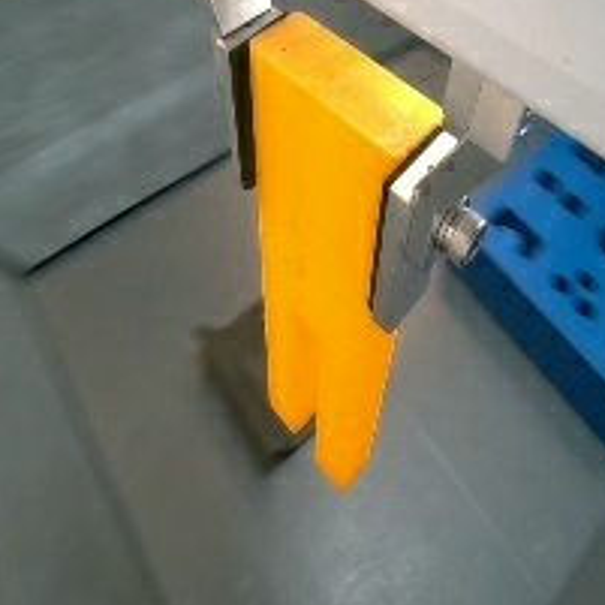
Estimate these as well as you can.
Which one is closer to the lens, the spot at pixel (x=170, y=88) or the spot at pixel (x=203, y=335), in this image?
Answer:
The spot at pixel (x=203, y=335)
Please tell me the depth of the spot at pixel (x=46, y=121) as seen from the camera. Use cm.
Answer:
Roughly 50.3 cm
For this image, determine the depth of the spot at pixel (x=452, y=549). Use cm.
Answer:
Roughly 39.2 cm
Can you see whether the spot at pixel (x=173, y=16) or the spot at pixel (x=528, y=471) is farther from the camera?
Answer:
The spot at pixel (x=173, y=16)
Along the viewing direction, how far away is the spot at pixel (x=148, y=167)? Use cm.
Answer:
Roughly 55.0 cm
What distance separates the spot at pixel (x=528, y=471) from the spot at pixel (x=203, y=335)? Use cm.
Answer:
Roughly 31.2 cm
